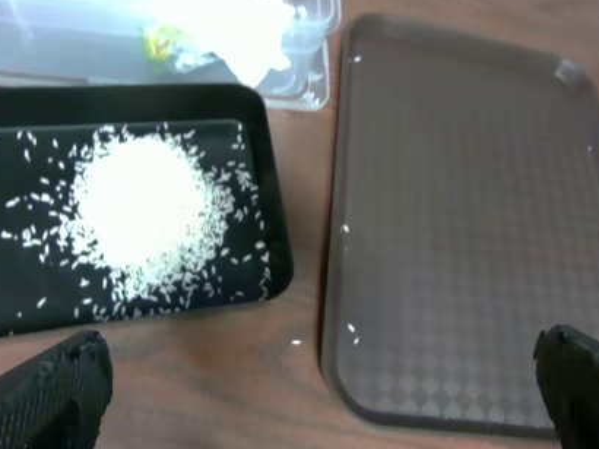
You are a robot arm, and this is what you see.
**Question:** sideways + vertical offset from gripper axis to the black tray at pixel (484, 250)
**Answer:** Right: 14.5 centimetres, down: 16.4 centimetres

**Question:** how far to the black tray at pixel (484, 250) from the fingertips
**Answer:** Roughly 35.6 centimetres

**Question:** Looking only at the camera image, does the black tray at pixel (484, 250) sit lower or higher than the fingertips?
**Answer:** Higher

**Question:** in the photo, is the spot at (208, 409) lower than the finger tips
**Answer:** Yes

